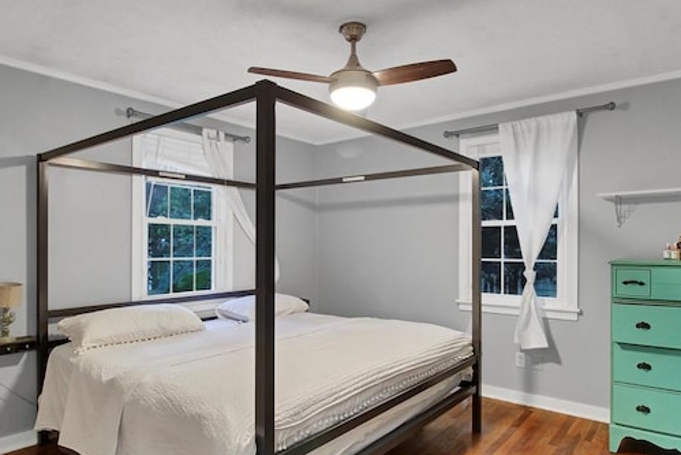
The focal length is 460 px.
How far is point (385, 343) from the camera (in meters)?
2.73

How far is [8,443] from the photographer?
2826 millimetres

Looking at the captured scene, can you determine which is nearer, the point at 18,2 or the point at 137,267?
the point at 18,2

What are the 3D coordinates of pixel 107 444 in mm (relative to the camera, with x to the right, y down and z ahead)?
(-1075, 1001, 2062)

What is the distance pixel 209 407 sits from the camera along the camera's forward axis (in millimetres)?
1716

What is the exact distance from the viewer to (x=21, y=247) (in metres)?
2.93

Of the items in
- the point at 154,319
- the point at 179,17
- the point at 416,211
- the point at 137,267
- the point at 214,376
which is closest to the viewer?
the point at 214,376

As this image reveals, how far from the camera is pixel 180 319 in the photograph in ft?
10.1

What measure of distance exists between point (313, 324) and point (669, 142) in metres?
2.82

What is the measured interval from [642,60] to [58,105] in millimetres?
3821

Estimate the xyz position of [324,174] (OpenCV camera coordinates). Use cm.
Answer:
(-18, -59, 514)

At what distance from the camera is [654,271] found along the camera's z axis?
9.03 feet

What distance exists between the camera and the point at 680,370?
2667 millimetres

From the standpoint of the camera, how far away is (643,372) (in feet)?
9.12

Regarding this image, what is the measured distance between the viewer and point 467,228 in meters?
4.03

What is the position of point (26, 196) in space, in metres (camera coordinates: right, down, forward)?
(-2.02, -0.20, 2.97)

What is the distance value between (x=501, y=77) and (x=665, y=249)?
1584 millimetres

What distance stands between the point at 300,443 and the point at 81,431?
4.23ft

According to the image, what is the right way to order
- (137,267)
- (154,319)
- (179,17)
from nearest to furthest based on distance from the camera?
(179,17) < (154,319) < (137,267)

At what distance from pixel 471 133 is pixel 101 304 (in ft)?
10.7

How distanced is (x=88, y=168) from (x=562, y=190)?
3.42 meters

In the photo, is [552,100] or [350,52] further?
[552,100]

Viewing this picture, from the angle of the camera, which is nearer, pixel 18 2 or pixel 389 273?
pixel 18 2
